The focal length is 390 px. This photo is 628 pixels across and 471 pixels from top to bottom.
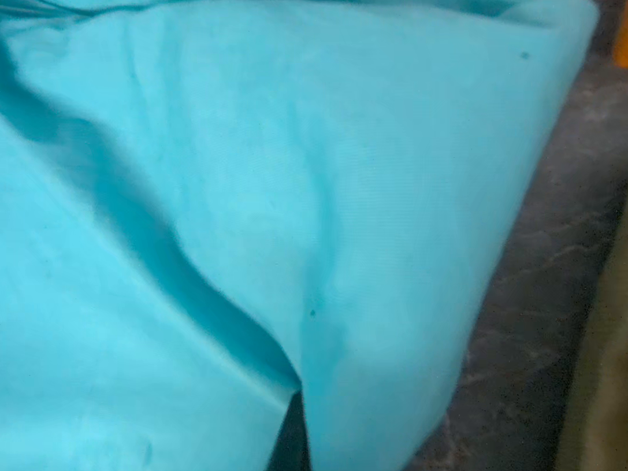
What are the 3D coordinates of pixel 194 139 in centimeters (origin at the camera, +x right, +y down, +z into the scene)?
(-3.2, -2.4, 10.2)

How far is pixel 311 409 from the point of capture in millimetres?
88

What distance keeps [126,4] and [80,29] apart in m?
0.016

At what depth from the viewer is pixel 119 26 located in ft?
0.365

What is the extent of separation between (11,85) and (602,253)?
0.578 feet

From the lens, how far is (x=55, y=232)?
0.365ft

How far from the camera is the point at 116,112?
4.36 inches

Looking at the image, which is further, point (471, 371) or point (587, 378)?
point (471, 371)

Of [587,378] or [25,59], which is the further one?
[25,59]

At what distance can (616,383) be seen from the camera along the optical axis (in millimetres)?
83

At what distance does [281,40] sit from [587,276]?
0.328ft

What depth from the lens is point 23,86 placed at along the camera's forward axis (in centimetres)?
11.7

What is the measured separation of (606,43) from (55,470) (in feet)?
0.635

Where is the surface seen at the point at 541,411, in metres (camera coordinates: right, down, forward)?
(0.061, 0.044, 0.108)

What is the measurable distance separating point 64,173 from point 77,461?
0.079 m

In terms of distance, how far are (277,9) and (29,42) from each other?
82 millimetres

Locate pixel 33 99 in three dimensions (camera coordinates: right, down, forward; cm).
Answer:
(-8.5, -3.9, 11.6)

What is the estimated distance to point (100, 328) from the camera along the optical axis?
0.113 m

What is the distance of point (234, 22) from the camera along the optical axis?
10.2 cm

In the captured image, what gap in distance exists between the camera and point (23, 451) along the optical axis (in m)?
0.126
